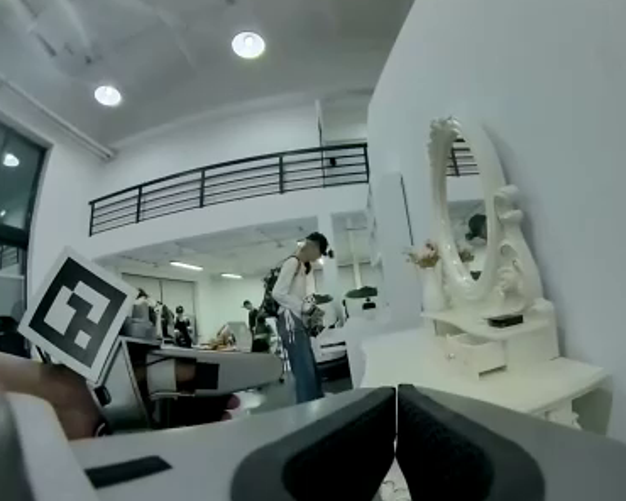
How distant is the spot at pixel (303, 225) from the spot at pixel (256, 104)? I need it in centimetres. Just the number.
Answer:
288.6
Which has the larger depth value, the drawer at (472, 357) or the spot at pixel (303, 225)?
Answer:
spot at pixel (303, 225)
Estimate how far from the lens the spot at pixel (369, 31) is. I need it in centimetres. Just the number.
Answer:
383.4
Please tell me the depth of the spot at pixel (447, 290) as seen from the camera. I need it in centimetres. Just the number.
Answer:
99.8
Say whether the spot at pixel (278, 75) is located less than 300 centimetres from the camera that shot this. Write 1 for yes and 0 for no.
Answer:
0
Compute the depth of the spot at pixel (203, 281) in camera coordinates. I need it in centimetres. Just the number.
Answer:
637.6
